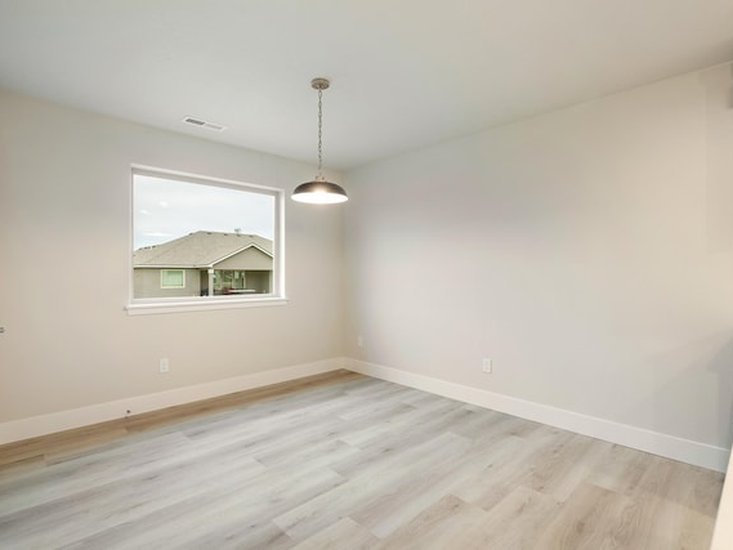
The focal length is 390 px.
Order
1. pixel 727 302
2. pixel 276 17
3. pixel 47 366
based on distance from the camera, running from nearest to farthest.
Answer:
pixel 276 17, pixel 727 302, pixel 47 366

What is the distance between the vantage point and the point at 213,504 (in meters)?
2.17

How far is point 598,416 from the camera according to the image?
3090mm

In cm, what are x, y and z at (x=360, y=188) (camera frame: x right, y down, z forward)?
(-9, -112, 503)

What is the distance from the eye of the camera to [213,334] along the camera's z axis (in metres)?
4.02

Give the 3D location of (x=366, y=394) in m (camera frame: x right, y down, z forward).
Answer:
(0.00, 1.27, 4.11)

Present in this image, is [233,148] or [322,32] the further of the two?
[233,148]

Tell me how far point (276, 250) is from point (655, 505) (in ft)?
13.3

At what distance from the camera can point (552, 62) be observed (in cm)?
256

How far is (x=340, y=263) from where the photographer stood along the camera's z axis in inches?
208

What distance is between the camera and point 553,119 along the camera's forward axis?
10.9 ft

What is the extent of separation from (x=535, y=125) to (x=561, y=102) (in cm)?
31

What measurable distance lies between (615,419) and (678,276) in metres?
1.16

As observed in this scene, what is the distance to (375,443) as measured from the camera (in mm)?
2953

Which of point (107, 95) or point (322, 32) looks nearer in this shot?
point (322, 32)

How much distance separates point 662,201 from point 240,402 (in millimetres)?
3953

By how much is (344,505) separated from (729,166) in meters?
3.21

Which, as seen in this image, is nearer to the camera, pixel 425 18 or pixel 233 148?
pixel 425 18

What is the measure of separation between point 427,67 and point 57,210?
3.11m

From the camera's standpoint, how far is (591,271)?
314cm

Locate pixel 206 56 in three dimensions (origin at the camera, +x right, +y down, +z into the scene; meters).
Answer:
(-1.02, -1.39, 2.44)

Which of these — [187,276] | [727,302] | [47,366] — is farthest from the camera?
[187,276]

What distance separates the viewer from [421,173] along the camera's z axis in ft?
14.2
